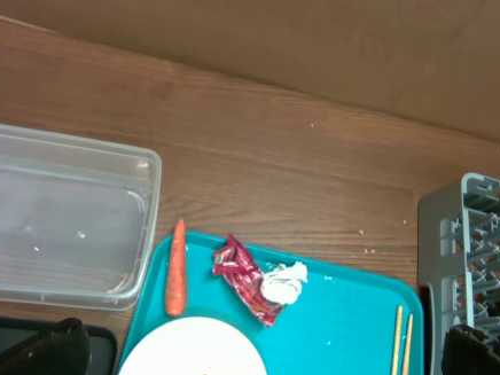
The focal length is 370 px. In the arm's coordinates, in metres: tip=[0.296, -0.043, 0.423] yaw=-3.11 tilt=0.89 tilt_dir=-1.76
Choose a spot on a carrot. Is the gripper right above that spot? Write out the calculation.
Carrot: at (176, 294)
Going straight down, the gripper lands at: (178, 358)
Offset right in the picture ≈ -0.012 m
Offset up in the picture ≈ 0.077 m
Picture right, in the arm's axes = (cos(yaw), sin(yaw)) = (cos(-3.11), sin(-3.11)) = (-1.000, -0.032)
Picture up, in the arm's axes = (-sin(yaw), cos(yaw)) = (0.032, -1.000)
Move = offset right × picture right + offset up × picture up = -0.012 × (-1.000, -0.032) + 0.077 × (0.032, -1.000) = (0.014, -0.077) m
New position = tip + move = (0.296, -0.043) + (0.014, -0.077) = (0.310, -0.120) m
Distance to move = √(0.014² + (-0.077)²) = 0.078 m
Lined up (within 0.02 m)? 0.078 ≥ 0.02, so no
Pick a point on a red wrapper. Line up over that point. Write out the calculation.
Red wrapper: at (234, 265)
Going straight down, the gripper lands at: (178, 358)
Offset right in the picture ≈ 0.062 m
Offset up in the picture ≈ 0.119 m
Picture right, in the arm's axes = (cos(yaw), sin(yaw)) = (cos(-3.11), sin(-3.11)) = (-1.000, -0.032)
Picture up, in the arm's axes = (-sin(yaw), cos(yaw)) = (0.032, -1.000)
Move = offset right × picture right + offset up × picture up = 0.062 × (-1.000, -0.032) + 0.119 × (0.032, -1.000) = (-0.058, -0.121) m
New position = tip + move = (0.296, -0.043) + (-0.058, -0.121) = (0.238, -0.164) m
Distance to move = √((-0.058)² + (-0.121)²) = 0.134 m
Lined up to begin with (within 0.02 m)? 0.134 ≥ 0.02, so no
